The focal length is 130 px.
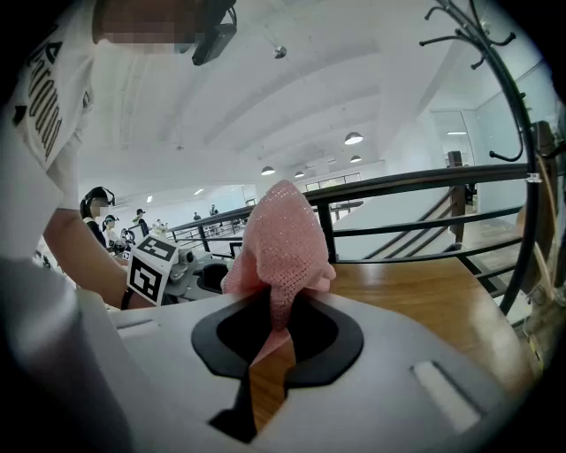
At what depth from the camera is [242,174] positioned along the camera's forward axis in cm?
581.6

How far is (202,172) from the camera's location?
4577 millimetres

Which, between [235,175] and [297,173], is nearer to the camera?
[235,175]

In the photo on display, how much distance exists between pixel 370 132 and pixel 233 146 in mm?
5476

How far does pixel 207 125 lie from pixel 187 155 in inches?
62.73

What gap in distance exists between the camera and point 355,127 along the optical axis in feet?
13.288

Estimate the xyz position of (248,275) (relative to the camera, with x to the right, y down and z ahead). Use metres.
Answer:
(-0.028, 0.044, 0.102)

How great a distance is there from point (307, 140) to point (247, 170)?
2.961 meters

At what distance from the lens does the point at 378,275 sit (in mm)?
343

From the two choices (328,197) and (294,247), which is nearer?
(294,247)

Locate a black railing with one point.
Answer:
[416,181]

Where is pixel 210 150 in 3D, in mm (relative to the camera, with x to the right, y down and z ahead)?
(-2718, -2658, 4346)

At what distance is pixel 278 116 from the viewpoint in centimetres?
336.3

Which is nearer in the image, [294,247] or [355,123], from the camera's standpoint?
[294,247]

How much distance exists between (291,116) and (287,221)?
181.63 inches

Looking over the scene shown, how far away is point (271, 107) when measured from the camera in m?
2.962

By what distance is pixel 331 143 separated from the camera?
5237 millimetres

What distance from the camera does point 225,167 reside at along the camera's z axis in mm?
5114

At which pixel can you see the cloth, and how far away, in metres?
(281, 244), 0.090 metres
